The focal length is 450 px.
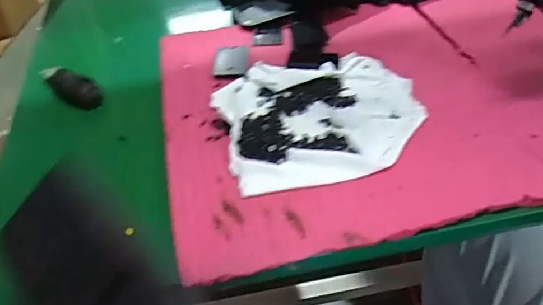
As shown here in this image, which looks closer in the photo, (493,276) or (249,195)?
(249,195)

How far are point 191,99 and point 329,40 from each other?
173mm

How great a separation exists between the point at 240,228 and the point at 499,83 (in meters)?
0.29

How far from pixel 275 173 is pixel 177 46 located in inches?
9.32

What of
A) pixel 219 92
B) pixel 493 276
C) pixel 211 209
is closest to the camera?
pixel 211 209

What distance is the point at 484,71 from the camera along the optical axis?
46.2 cm

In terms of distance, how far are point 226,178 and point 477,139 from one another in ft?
0.71

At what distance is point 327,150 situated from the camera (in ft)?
1.25

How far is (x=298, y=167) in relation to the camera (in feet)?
1.23

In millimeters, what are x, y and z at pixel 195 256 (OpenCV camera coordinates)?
(-55, 74, 323)

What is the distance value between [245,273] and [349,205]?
3.75 inches

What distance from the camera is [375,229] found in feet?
1.11

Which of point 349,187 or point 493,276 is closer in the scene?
point 349,187

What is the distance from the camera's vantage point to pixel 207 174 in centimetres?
37.6

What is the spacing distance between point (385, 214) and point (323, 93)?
0.14 metres

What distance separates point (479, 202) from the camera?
0.35 m

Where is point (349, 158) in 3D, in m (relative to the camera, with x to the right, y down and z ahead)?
(0.063, 0.004, 0.375)

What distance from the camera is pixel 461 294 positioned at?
1.916 feet

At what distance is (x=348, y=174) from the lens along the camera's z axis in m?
0.37

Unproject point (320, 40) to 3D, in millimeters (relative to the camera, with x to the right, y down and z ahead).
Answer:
(54, -127, 503)

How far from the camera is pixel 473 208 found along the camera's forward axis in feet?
1.14

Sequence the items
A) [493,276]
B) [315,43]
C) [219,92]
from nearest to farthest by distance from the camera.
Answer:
[219,92] < [315,43] < [493,276]
